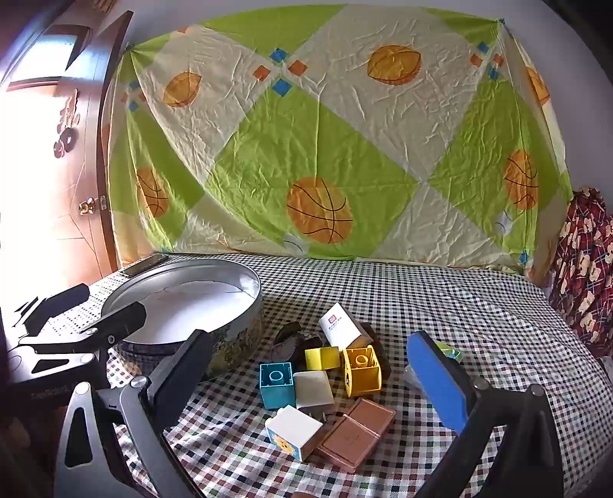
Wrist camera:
**Question:** How far does the camera sit from pixel <171, 191>? [mm] Format: JSON
**Answer:** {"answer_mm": 575}

**Question:** Now find how far pixel <274, 192> is from pixel <295, 217>. [mm] Format: JSON
**Answer:** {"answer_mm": 77}

**Question:** is pixel <239, 301> closer than 800 mm to the camera
Format: JSON
**Answer:** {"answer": true}

**Question:** Say how far pixel <200, 240> is from pixel <207, 135>. [mm] Format: JSON
**Answer:** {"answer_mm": 298}

**Question:** How far does the camera sit from pixel <207, 135>? [mm] Format: JSON
**Answer:** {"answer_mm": 495}

